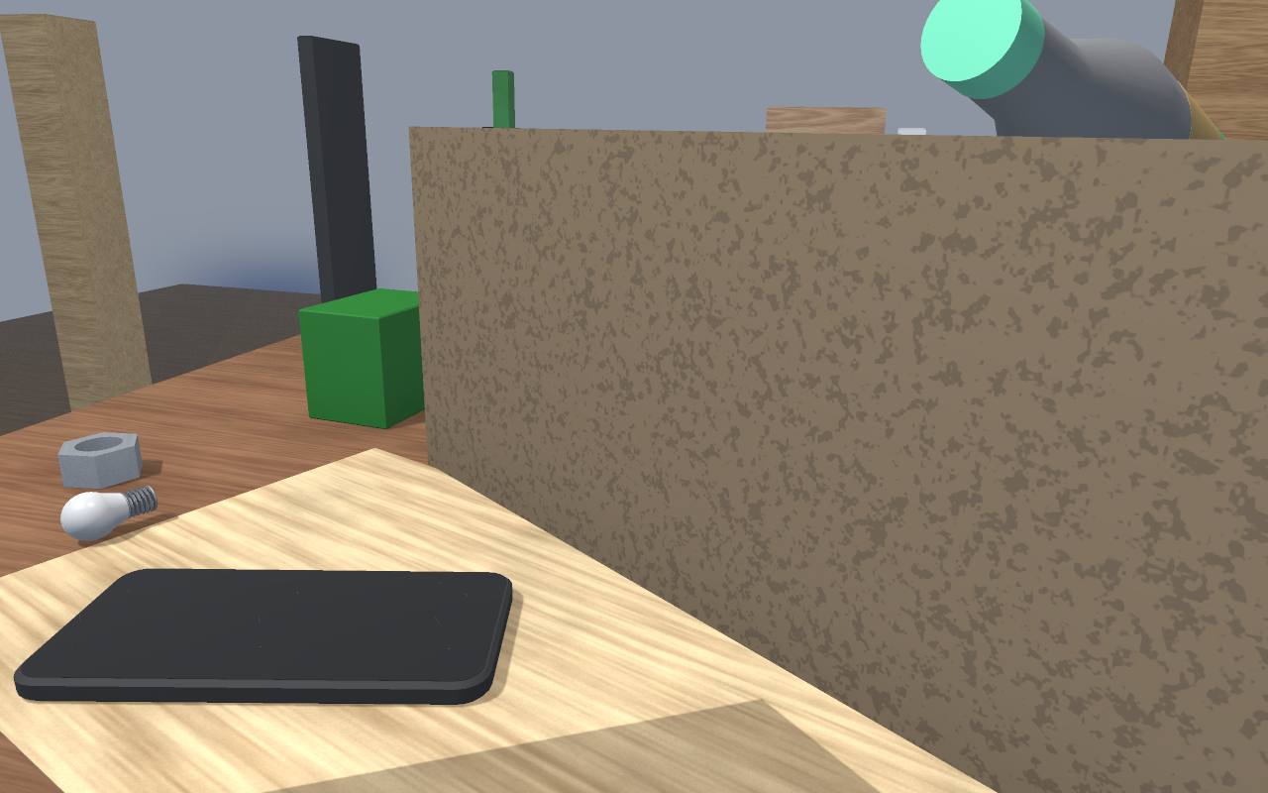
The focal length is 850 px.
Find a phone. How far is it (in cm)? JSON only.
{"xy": [278, 638], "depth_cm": 27.8}
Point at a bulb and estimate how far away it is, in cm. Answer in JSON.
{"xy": [104, 511], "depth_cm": 35.3}
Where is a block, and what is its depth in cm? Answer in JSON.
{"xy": [364, 358], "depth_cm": 48.9}
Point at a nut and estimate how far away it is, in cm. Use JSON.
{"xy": [102, 463], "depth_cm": 40.8}
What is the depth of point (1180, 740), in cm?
19.2
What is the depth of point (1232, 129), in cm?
128.0
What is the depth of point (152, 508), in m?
0.373
